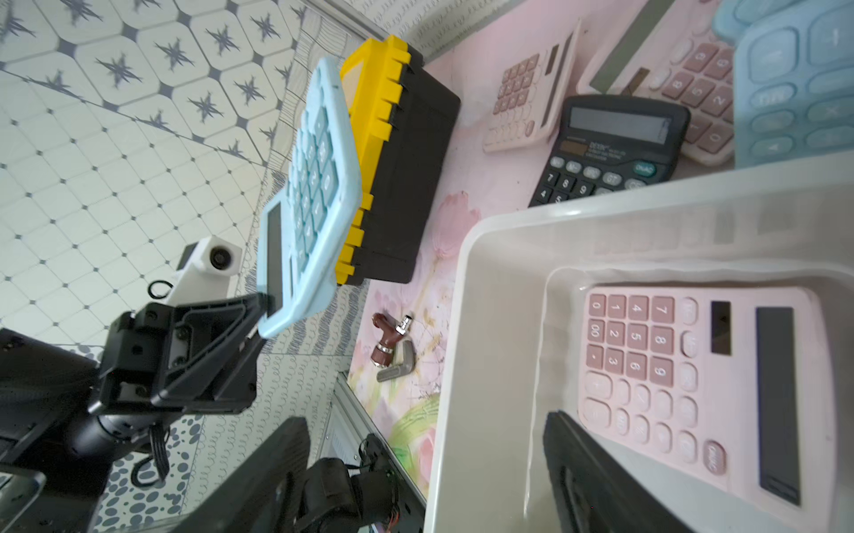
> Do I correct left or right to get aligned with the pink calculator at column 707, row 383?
right
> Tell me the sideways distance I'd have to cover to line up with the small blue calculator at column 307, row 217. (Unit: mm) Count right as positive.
-70
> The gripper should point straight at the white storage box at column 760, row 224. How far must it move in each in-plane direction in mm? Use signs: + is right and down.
+160, -38
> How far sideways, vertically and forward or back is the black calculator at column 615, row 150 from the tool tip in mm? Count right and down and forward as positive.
+176, -49, +230
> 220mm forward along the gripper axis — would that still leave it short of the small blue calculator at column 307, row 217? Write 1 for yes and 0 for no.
0
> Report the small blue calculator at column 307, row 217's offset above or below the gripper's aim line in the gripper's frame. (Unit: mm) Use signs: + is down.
-30
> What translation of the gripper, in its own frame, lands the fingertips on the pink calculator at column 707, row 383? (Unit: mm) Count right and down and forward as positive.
+191, +72, +85
